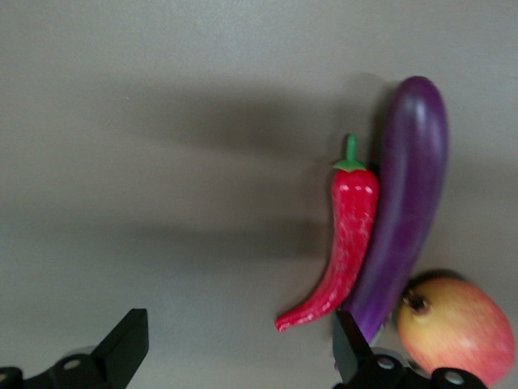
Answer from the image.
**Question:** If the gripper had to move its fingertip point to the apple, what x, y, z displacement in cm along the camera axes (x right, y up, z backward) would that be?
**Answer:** (14.2, -2.6, -5.1)

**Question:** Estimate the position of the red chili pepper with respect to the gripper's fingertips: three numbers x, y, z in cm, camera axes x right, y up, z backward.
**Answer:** (7.0, 6.7, -3.6)

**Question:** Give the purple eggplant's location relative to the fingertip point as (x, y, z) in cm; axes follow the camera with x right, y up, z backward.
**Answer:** (9.9, 8.9, -1.7)

